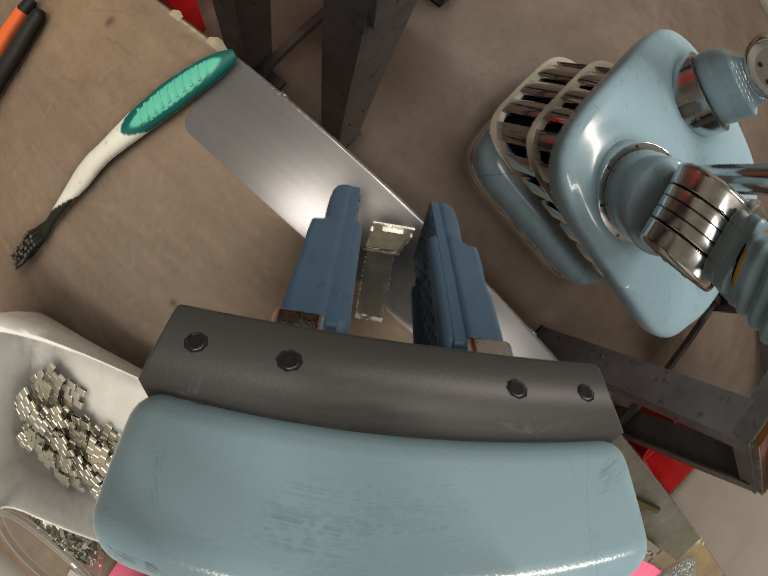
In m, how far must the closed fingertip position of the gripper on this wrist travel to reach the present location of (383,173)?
0.775

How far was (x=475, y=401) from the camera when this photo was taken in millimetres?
62

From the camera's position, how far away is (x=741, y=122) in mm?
903

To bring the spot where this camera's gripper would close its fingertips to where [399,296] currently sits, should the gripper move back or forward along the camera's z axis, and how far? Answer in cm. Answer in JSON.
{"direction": "forward", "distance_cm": 2.6}

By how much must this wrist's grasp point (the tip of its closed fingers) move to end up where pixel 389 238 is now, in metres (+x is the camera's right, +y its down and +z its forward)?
(0.000, 0.007, -0.001)

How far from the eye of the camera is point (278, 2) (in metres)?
0.748

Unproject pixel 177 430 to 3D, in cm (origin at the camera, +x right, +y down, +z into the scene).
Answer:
(-3.1, 2.1, 4.6)

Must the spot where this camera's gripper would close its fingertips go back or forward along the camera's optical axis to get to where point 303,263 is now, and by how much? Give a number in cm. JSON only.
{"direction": "back", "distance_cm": 5.4}

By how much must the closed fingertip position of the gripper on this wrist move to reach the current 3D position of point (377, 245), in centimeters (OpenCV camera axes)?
(-0.5, 0.8, 1.4)

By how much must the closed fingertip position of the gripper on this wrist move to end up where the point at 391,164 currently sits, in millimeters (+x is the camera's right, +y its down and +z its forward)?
(17, -281, 727)

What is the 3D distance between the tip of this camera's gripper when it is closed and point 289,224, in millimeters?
49

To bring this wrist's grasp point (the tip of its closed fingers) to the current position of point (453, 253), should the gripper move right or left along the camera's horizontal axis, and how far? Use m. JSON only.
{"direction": "right", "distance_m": 0.020}

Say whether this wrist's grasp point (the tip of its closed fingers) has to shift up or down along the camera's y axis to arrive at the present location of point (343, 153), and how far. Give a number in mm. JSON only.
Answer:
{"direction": "up", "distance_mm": 35}

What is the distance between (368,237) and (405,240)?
0.015 meters

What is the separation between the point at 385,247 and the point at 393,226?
0.111 ft

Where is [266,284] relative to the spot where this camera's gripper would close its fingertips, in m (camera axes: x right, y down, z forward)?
(-0.059, 0.026, 0.020)

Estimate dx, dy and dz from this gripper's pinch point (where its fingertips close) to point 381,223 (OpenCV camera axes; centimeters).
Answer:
(-0.3, 0.4, -1.9)

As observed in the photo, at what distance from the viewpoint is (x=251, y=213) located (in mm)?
163

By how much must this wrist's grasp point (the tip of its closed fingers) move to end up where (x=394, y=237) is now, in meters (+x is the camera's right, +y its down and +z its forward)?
(0.002, 0.007, -0.003)
